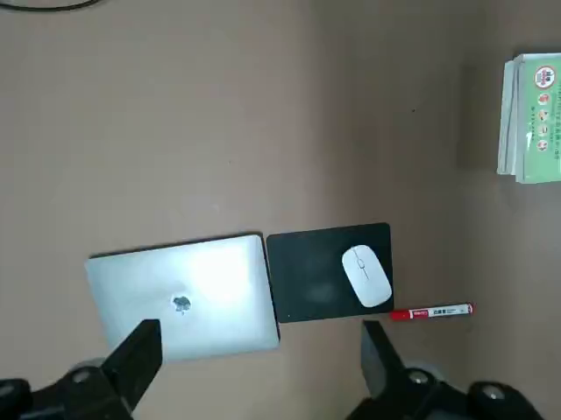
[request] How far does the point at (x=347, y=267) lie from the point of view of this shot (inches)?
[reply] 22.0 in
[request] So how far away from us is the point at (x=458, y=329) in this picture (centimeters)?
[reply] 60.4 cm
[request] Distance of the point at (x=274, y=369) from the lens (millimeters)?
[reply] 620 mm
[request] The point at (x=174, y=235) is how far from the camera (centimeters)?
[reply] 57.1 cm
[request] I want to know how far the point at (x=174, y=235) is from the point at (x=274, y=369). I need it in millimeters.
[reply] 304 mm
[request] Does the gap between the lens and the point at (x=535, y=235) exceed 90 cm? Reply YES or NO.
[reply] NO
